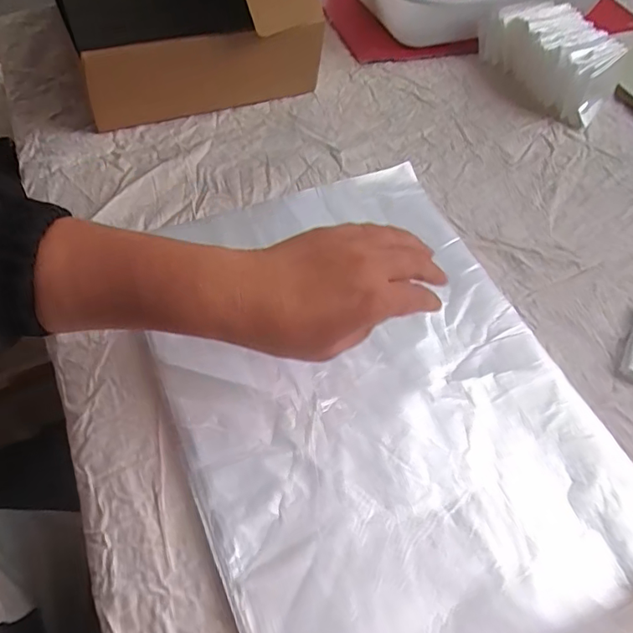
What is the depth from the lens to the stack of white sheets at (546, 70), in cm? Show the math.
Edge pixels: (498, 10), (610, 96)
Real size across the line of sight ≈ 17.4 cm
Size in the image = sqrt((610 - 498)^2 + (96 - 10)^2) = 141 px
Focal length ≈ 510 px
Distance from the camera = focal length * real size / size in the image = 510 * 17.4 / 141 = 62.9 cm
